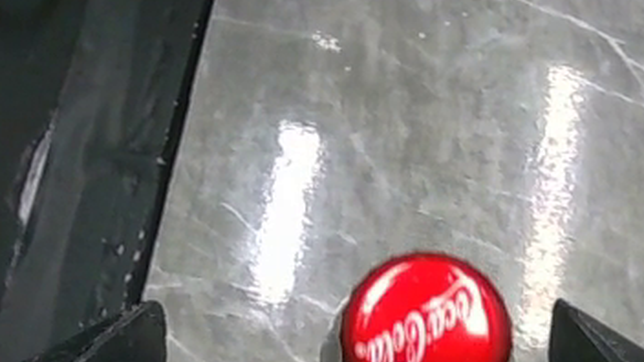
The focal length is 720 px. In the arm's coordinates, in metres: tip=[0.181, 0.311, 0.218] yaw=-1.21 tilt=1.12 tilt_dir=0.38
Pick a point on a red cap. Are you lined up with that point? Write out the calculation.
Red cap: at (427, 319)
Spot straight below the gripper: (352, 321)
Error right in the picture ≈ 0.014 m
Error up in the picture ≈ -0.004 m
Picture right, in the arm's axes = (cos(yaw), sin(yaw)) = (cos(-1.21), sin(-1.21)) = (0.353, -0.936)
Picture up, in the arm's axes = (-sin(yaw), cos(yaw)) = (0.936, 0.353)
Move = error right × picture right + error up × picture up = 0.014 × (0.353, -0.936) + (-0.004) × (0.936, 0.353) = (0.001, -0.015) m
Target = tip + move = (0.181, 0.311) + (0.001, -0.015) = (0.182, 0.296) m
Distance to move = √(0.001² + (-0.015)²) = 0.015 m
Lined up (within 0.02 m)? 0.015 < 0.02, so yes
